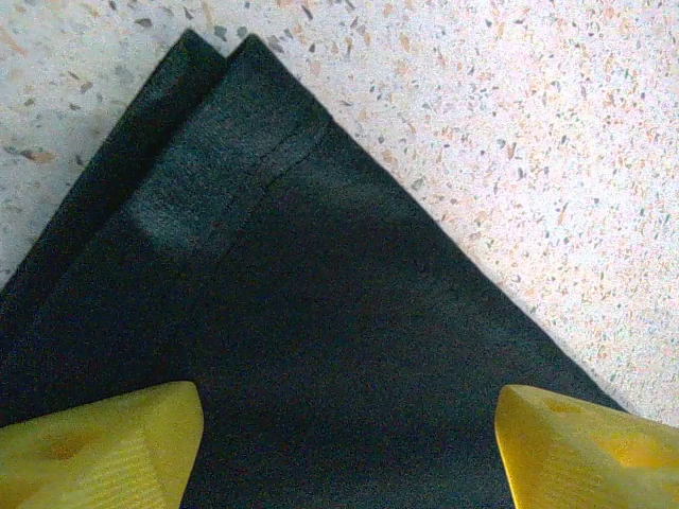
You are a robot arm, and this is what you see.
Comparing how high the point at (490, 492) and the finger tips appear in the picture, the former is lower.
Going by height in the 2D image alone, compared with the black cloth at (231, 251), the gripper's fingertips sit lower.
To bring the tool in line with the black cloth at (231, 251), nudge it left.
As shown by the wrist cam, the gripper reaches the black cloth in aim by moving up.
